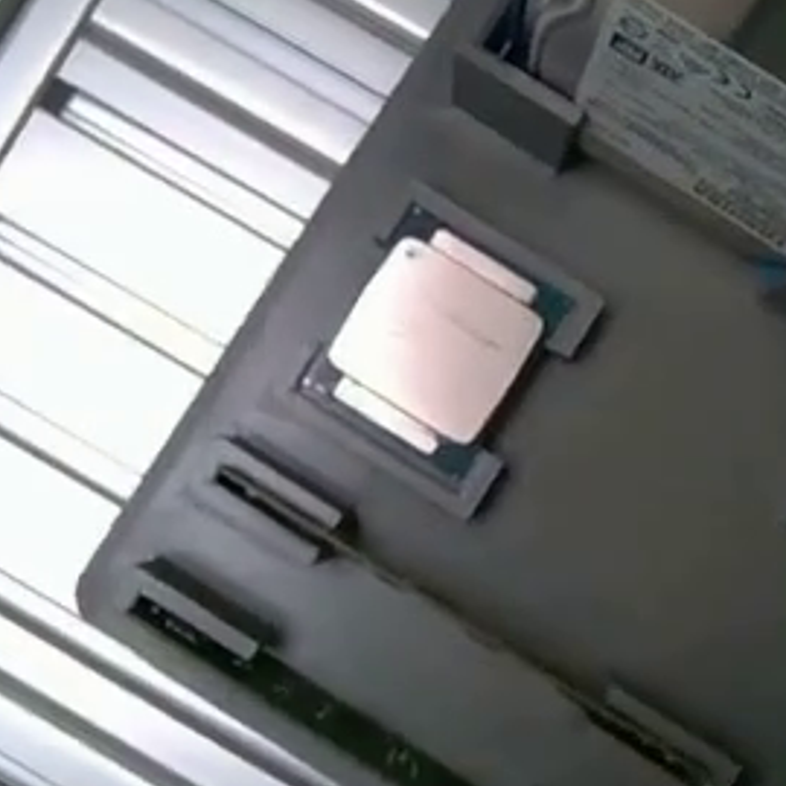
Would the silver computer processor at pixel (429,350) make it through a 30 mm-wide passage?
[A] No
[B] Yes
[A] No
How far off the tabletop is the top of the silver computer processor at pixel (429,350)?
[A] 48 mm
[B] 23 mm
[B] 23 mm
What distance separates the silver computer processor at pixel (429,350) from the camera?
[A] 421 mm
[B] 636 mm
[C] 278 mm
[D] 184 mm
[C] 278 mm
